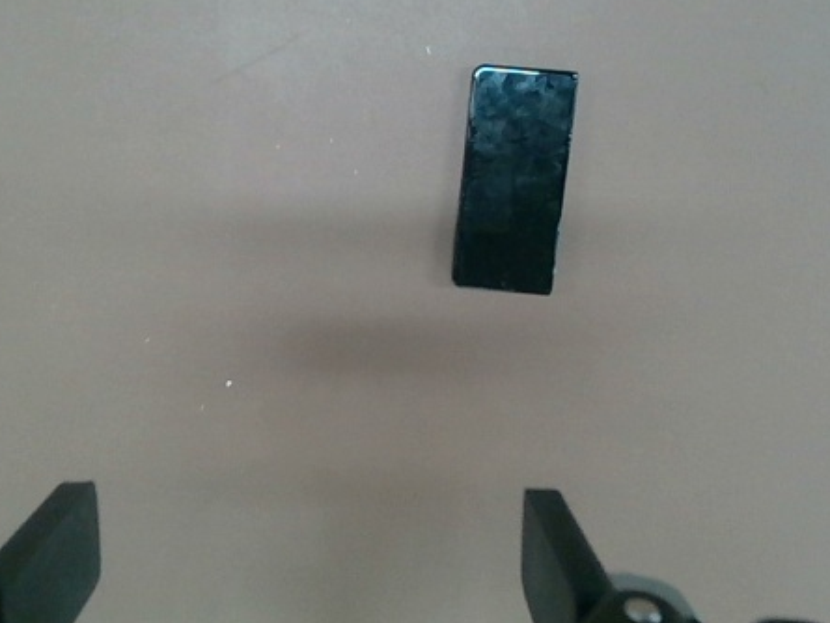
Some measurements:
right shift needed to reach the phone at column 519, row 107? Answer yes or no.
Yes
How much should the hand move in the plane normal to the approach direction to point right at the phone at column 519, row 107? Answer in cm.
Right: 12.0cm and up: 11.3cm
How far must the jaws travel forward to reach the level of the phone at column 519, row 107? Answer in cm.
34.5cm
